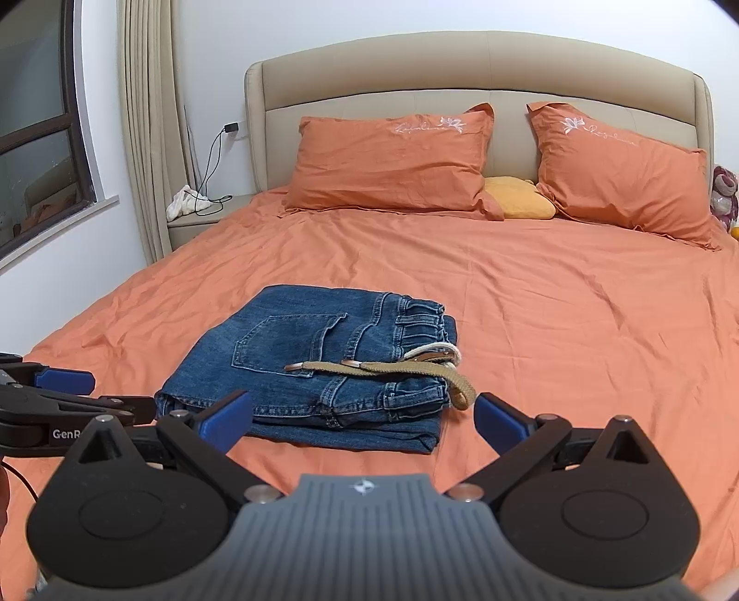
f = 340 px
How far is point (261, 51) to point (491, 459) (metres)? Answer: 1.790m
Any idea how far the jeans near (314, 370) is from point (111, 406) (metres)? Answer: 0.248m
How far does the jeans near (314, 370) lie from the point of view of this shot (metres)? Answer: 0.382m
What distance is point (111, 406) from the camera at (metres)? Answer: 0.148m
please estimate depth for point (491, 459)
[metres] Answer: 0.313m
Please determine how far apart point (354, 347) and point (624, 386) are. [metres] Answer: 0.355m
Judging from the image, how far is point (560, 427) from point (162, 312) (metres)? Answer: 0.727m
